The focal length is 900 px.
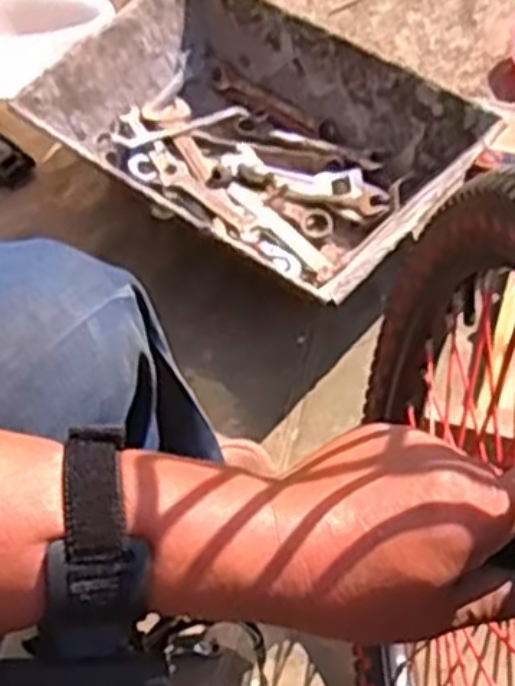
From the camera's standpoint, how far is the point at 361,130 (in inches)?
44.24

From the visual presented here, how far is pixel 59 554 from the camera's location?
1.006 ft

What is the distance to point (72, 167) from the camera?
3.927 ft

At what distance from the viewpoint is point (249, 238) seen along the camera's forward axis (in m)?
1.043

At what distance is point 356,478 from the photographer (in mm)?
344

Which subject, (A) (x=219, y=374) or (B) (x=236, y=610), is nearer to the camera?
(B) (x=236, y=610)

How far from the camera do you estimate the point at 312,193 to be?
3.563 ft

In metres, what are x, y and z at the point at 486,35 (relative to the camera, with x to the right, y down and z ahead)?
(0.307, -0.400, 1.266)

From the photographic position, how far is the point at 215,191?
1.084 m

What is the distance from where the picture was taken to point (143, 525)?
1.027ft

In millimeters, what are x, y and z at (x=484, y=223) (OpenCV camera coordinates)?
(137, -70, 555)

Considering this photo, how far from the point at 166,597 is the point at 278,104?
943 millimetres

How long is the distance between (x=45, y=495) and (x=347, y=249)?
78.0 centimetres

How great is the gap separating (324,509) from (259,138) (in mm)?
873

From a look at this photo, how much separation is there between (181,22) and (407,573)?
3.309 feet

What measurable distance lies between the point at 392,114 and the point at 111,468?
855 mm

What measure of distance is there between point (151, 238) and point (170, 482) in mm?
812

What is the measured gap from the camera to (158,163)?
1.125 meters

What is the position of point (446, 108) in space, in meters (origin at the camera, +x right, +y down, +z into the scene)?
(0.211, -0.253, 1.043)
